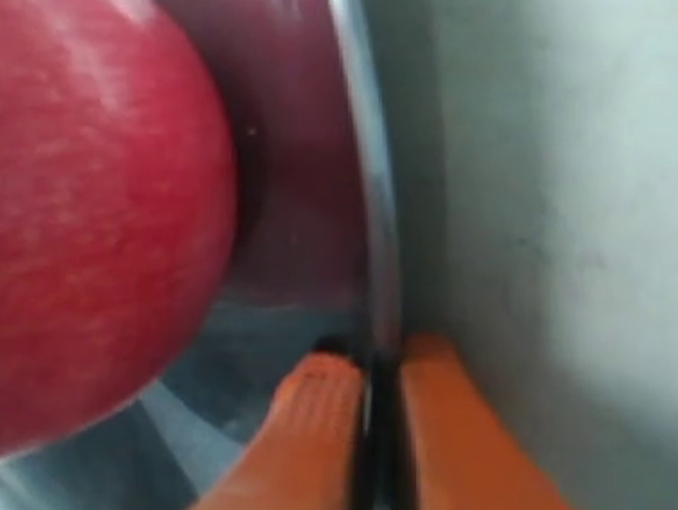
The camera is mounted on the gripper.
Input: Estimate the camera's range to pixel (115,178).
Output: 106 mm.
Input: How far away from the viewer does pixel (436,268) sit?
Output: 117 mm.
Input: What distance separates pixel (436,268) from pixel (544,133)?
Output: 26 mm.
